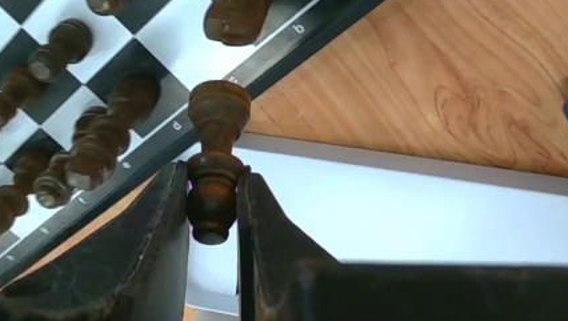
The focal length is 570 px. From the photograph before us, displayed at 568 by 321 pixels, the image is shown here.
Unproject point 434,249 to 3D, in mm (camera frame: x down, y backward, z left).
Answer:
(38, -258, -64)

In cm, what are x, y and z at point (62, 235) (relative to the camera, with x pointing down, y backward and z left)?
(3.5, -26.6, 10.5)

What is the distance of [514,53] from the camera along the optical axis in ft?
0.67

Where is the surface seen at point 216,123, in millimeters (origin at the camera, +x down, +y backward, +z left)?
(-10, -147, 18)

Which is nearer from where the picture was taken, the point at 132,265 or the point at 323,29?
the point at 132,265

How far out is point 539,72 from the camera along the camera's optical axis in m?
0.21

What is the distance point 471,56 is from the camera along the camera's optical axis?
20.8 cm

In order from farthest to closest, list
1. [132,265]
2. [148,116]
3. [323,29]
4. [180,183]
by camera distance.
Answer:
[148,116]
[323,29]
[180,183]
[132,265]

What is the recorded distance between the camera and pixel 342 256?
26.7 cm

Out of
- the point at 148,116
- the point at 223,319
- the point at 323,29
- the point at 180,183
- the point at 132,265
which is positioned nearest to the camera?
the point at 132,265

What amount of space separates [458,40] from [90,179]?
13.4 cm

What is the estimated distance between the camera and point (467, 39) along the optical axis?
204 millimetres

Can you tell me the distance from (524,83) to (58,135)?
0.18 m

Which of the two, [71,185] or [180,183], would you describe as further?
[71,185]

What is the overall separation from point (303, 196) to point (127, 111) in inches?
3.44

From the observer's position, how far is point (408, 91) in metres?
0.22

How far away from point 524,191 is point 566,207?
0.02 m

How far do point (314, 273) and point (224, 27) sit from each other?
0.13 metres

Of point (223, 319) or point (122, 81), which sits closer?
point (122, 81)

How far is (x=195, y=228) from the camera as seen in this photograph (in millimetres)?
132

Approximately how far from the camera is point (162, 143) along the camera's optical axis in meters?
0.23

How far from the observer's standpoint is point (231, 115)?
14.8 cm

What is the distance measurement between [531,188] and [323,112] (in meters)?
0.08
